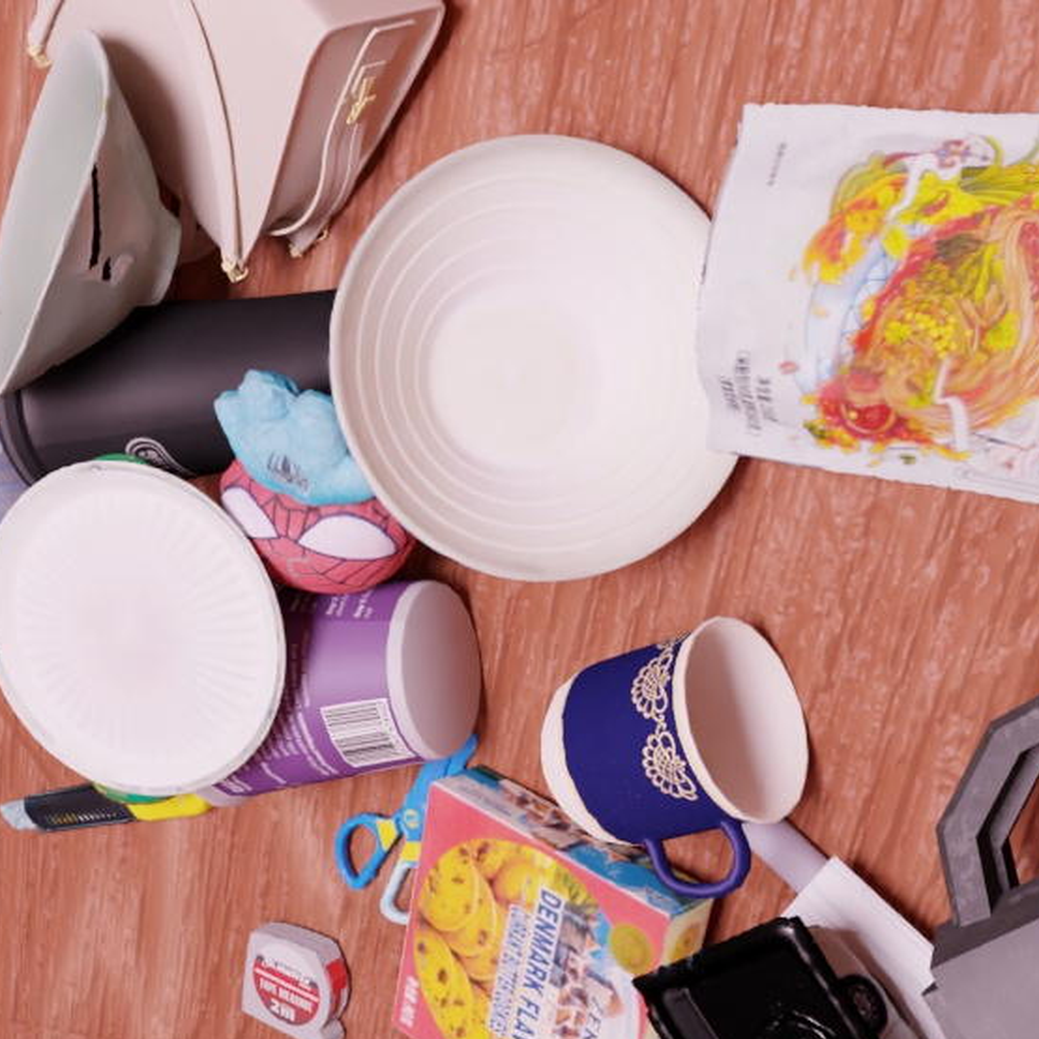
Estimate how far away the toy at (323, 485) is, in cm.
73.9
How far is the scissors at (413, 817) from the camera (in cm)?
87.0
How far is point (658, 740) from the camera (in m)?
0.68
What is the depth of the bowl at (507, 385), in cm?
70.7
